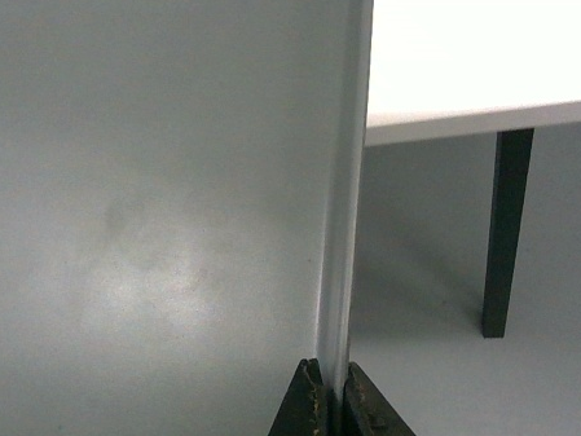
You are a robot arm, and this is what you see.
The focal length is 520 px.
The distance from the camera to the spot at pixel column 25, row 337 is 0.12 m.
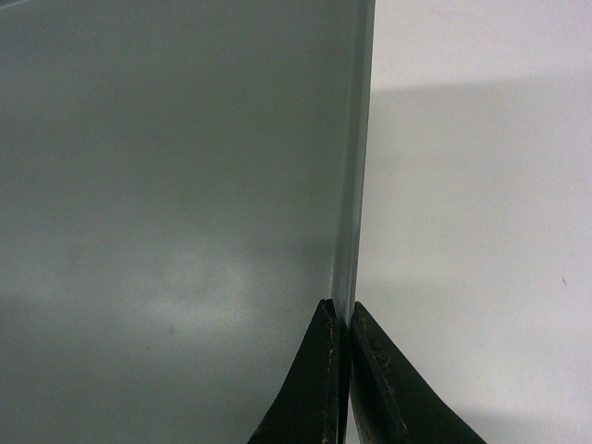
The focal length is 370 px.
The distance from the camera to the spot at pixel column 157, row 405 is 0.12 m.
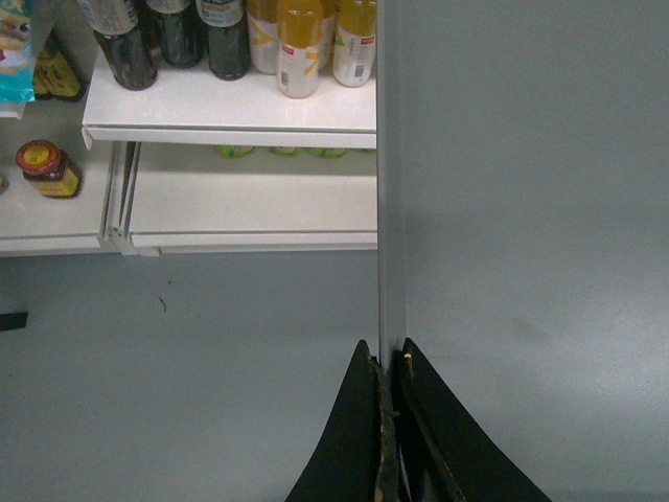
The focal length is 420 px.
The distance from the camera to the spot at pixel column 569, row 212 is 0.12 m.
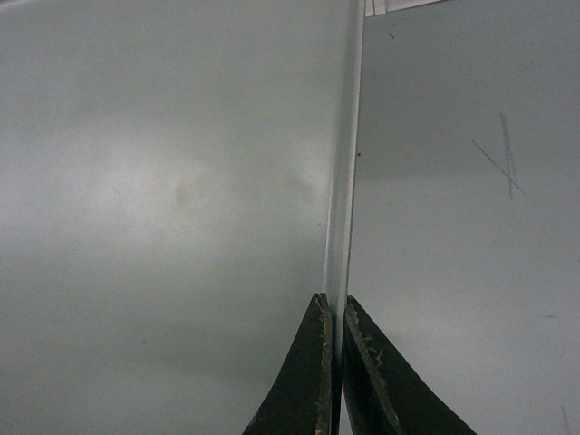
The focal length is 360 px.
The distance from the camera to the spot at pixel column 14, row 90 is 0.17 m.
